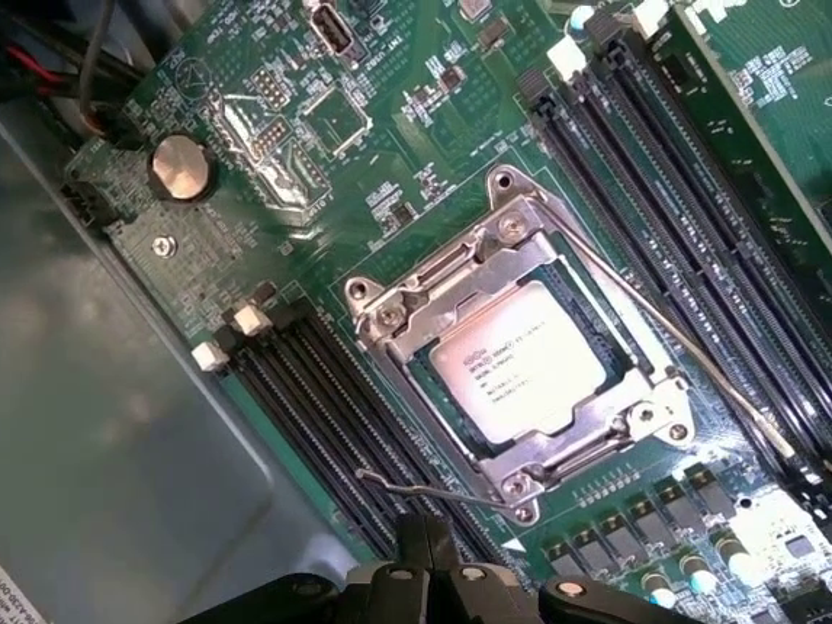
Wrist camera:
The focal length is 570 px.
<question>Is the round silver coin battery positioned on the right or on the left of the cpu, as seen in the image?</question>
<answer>left</answer>
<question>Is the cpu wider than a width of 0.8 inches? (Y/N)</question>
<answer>Y.</answer>
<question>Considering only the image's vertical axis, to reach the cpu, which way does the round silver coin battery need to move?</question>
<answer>down</answer>
